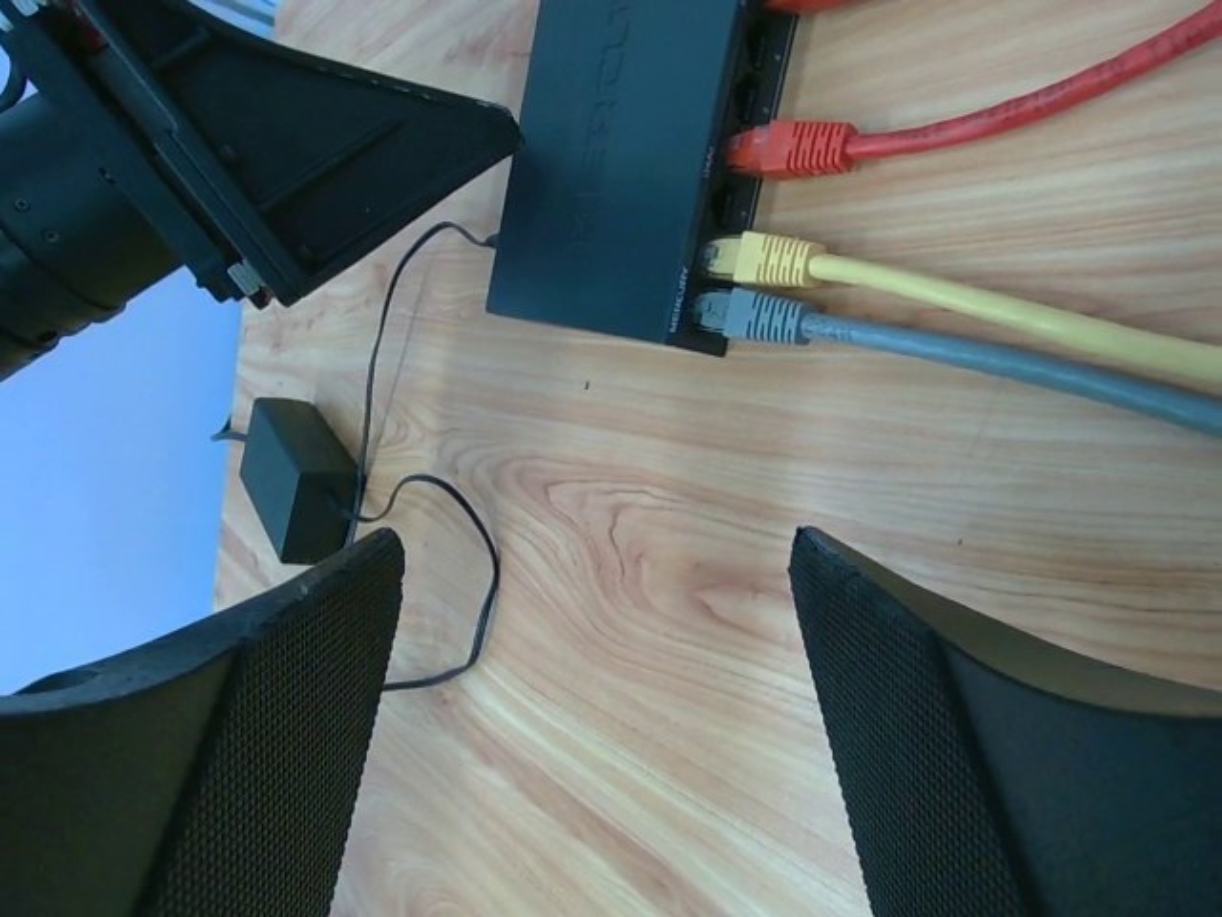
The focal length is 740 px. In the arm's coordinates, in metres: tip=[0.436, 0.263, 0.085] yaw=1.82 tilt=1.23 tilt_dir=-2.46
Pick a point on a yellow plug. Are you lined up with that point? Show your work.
Yellow plug: at (764, 258)
Where the gripper would land if it went straight down: (805, 559)
Offset right in the picture ≈ 0.006 m (as if seen from straight overhead; perspective puts the point's pixel left of the landing spot)
Offset up in the picture ≈ 0.075 m
Picture right, in the arm's axes = (cos(yaw), sin(yaw)) = (cos(1.82), sin(1.82)) = (-0.247, 0.969)
Picture up, in the arm's axes = (-sin(yaw), cos(yaw)) = (-0.969, -0.247)
Move = offset right × picture right + offset up × picture up = 0.006 × (-0.247, 0.969) + 0.075 × (-0.969, -0.247) = (-0.074, -0.013) m
Target = tip + move = (0.436, 0.263) + (-0.074, -0.013) = (0.362, 0.250) m
Distance to move = √((-0.074)² + (-0.013)²) = 0.075 m
Lined up (within 0.02 m)? 0.075 ≥ 0.02, so no
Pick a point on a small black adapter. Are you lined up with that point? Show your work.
Small black adapter: at (296, 480)
Where the gripper would land if it went straight down: (805, 559)
Offset right in the picture ≈ -0.285 m
Offset up in the picture ≈ 0.046 m
Picture right, in the arm's axes = (cos(yaw), sin(yaw)) = (cos(1.82), sin(1.82)) = (-0.247, 0.969)
Picture up, in the arm's axes = (-sin(yaw), cos(yaw)) = (-0.969, -0.247)
Move = offset right × picture right + offset up × picture up = -0.285 × (-0.247, 0.969) + 0.046 × (-0.969, -0.247) = (0.026, -0.288) m
Target = tip + move = (0.436, 0.263) + (0.026, -0.288) = (0.462, -0.025) m
Distance to move = √(0.026² + (-0.288)²) = 0.289 m
Lined up (within 0.02 m)? 0.289 ≥ 0.02, so no
